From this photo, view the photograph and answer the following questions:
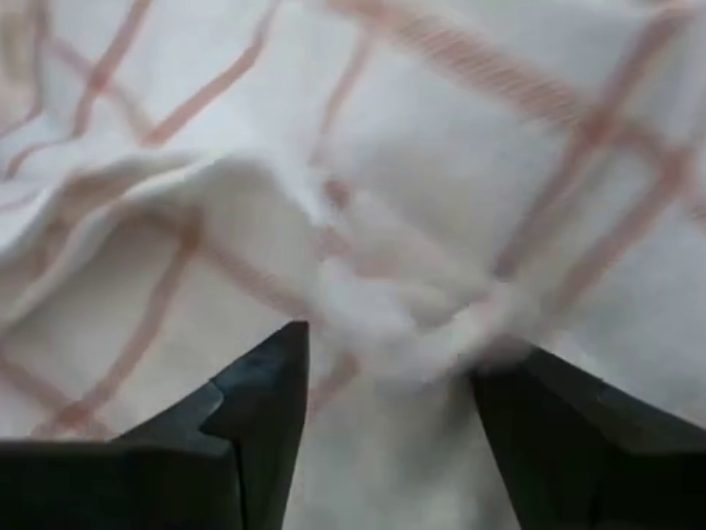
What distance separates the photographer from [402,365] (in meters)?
0.11

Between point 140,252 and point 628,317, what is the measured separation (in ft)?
0.41

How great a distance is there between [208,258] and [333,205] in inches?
1.50

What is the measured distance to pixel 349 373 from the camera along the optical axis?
4.39 inches

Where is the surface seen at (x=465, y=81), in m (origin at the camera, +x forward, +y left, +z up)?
(0.107, -0.025, 0.041)

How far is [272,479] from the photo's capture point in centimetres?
7.3

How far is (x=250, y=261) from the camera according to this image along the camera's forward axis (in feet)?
0.40

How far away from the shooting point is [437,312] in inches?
4.24

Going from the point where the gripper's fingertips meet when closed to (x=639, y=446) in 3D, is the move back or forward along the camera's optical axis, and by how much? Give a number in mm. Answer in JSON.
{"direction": "back", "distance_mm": 52}

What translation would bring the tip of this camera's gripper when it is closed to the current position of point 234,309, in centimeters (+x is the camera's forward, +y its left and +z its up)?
(1.3, 4.0, 0.7)

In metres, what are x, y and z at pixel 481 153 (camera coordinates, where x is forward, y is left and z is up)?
(0.106, -0.028, 0.025)

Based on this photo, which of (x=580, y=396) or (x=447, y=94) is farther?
(x=447, y=94)

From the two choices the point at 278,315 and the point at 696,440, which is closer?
the point at 696,440

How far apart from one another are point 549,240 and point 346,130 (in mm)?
53

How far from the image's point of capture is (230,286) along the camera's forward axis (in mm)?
123

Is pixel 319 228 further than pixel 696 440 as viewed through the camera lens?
Yes

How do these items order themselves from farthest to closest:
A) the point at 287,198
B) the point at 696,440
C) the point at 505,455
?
the point at 287,198 → the point at 505,455 → the point at 696,440

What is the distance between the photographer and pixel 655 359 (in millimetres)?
105

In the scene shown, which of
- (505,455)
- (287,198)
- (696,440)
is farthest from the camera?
(287,198)

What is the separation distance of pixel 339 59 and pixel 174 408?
0.09 metres

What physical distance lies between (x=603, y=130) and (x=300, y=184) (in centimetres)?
6.9

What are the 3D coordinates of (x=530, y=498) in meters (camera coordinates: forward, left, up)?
(0.082, -0.030, -0.040)

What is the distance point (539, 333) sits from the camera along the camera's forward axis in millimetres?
108

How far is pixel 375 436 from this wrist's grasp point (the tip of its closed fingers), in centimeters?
2.2

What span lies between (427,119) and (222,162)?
0.169ft

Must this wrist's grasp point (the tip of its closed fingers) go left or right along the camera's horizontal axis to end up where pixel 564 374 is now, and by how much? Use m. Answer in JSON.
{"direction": "right", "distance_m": 0.024}

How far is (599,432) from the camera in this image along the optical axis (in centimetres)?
6.2
